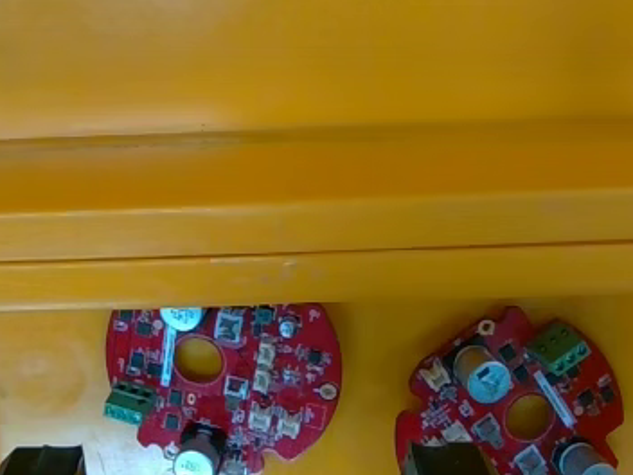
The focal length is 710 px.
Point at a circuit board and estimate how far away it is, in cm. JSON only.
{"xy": [583, 396], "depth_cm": 27.3}
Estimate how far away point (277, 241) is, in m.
0.197
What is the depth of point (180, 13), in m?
0.245
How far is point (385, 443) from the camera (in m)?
0.284
